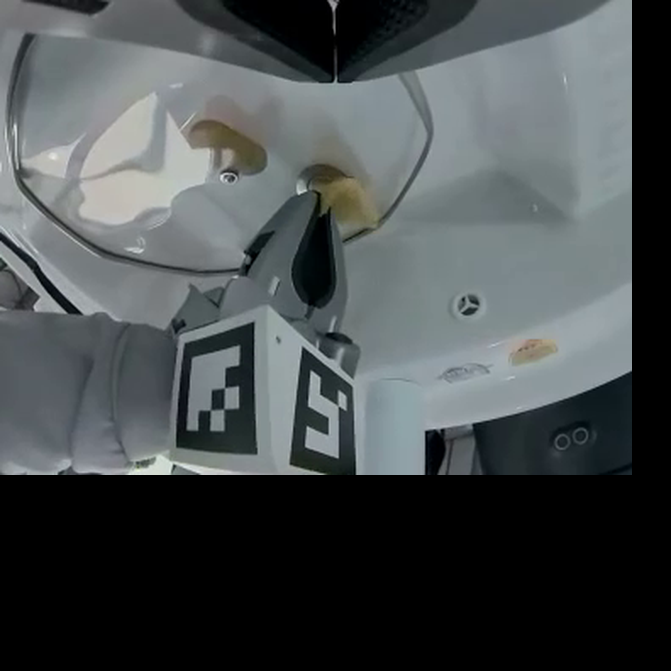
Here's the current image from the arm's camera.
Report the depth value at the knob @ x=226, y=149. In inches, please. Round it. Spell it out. eight inches
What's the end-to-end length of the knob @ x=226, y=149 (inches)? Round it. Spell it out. two inches
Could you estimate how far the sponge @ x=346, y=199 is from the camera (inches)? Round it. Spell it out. nine inches
